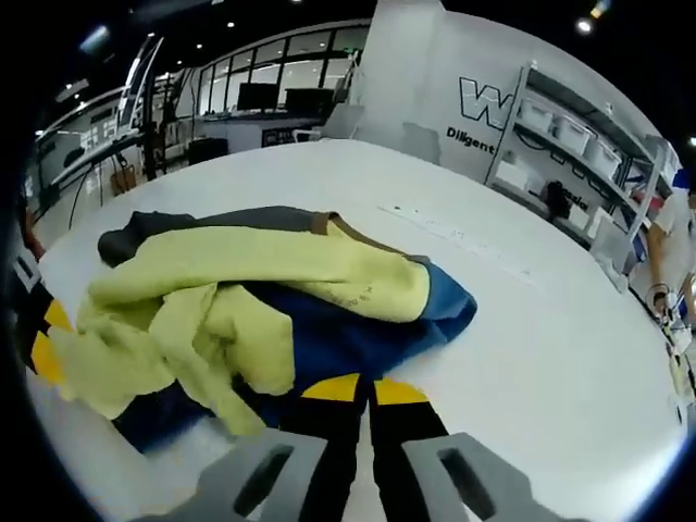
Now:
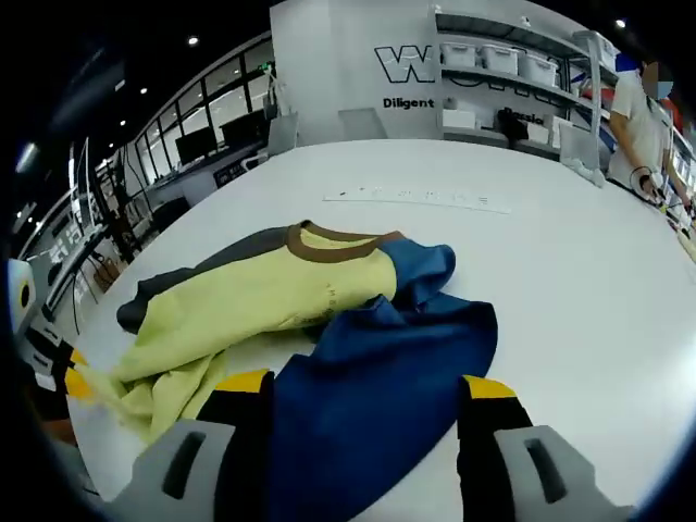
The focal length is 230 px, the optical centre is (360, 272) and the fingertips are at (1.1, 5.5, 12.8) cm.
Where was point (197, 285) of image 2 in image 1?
[198, 237]
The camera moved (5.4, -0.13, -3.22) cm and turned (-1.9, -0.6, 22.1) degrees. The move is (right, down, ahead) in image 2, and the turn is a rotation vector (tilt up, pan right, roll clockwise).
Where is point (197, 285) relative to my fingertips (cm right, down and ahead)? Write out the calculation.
Same point in image 1: (198, 237)
Lens distortion: too large to triangulate
Depth ~ 22.1 cm
Right of the camera ~ -19.3 cm
Down from the camera ~ 1.5 cm
Offset = (right, down, depth) - fingertips = (-19.3, 1.5, 22.1) - (1.1, 5.5, 12.8) = (-20.4, -4.0, 9.3) cm
Between the fingers? no
